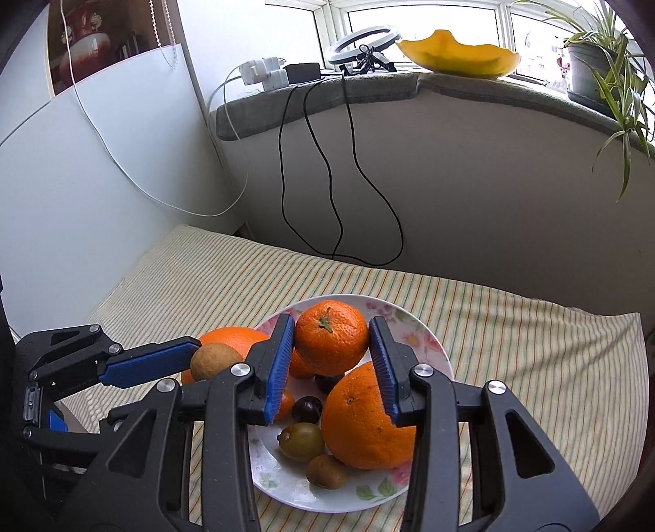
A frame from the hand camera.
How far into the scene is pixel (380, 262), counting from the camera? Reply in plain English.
50.4 cm, roughly.

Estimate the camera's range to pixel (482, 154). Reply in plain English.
It's 27.0 cm away.

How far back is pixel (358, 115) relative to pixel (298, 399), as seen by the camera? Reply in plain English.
Pixel (358, 115) is 13.1 cm farther back.

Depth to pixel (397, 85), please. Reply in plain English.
Somewhere near 26.4 cm.

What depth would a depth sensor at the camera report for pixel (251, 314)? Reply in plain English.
Roughly 26.7 cm from the viewpoint.

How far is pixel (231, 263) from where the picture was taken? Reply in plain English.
Somewhere near 33.2 cm.

